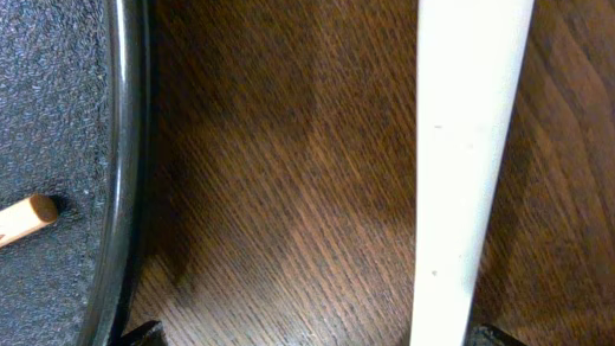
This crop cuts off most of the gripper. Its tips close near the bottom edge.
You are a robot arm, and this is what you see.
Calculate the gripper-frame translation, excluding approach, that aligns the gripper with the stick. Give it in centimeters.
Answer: 7.4 left, then 2.8 up
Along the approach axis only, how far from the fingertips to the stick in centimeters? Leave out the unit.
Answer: 1.2
